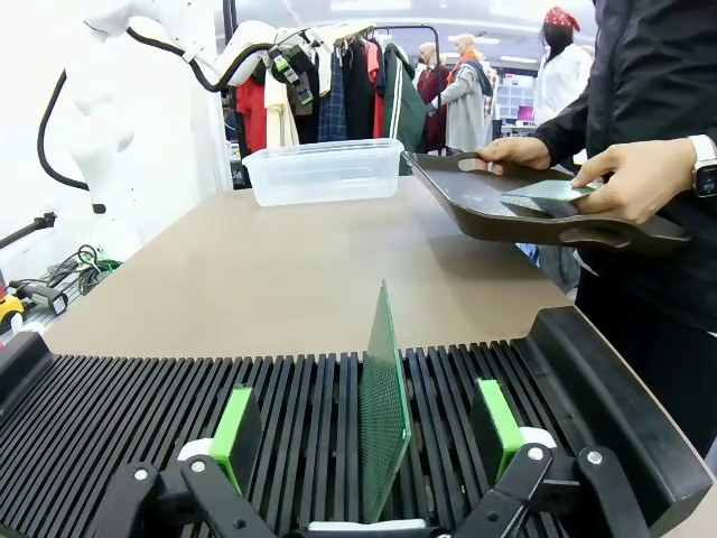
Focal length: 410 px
As seen in the photo, which lies farther from the camera: pixel (159, 243) or the rack at pixel (136, 405)? -> pixel (159, 243)
how far away is pixel (521, 389) from pixel (259, 183)
I need it in mm. -> 674
What's the camera depth reading for pixel (521, 389) in mm? -> 239
Estimate the distance between the camera and pixel (327, 145). I need it in mm. -> 924
Given 400 mm, is pixel (163, 40) nearer the camera than that? True or false? -> False.
